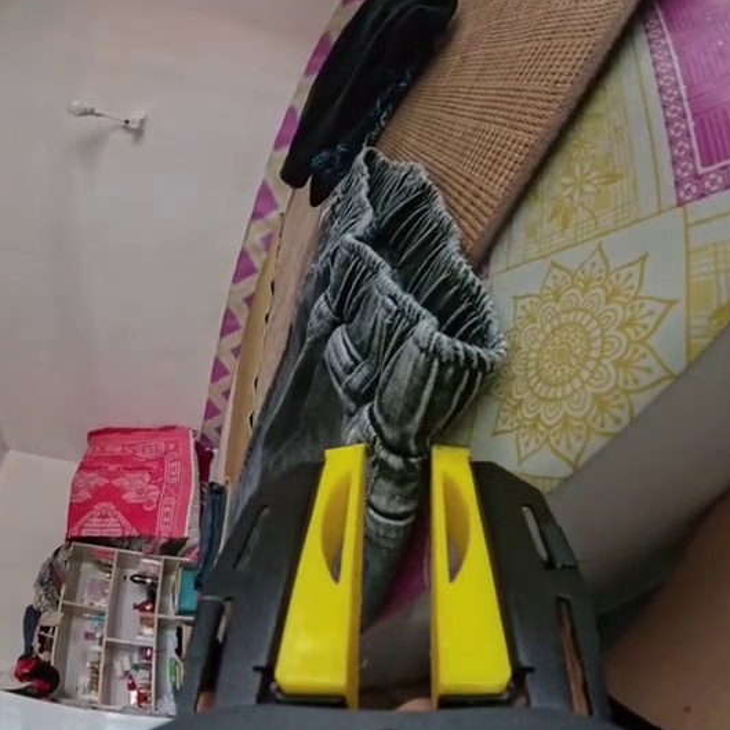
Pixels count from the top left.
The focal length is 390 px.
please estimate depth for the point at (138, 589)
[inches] About 108 inches
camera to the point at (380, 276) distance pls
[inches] About 10 inches
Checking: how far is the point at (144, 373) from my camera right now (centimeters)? About 301 centimeters
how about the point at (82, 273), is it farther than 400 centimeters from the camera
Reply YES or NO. NO
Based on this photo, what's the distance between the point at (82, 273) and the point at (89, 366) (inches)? About 34 inches
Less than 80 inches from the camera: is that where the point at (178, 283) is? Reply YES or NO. NO
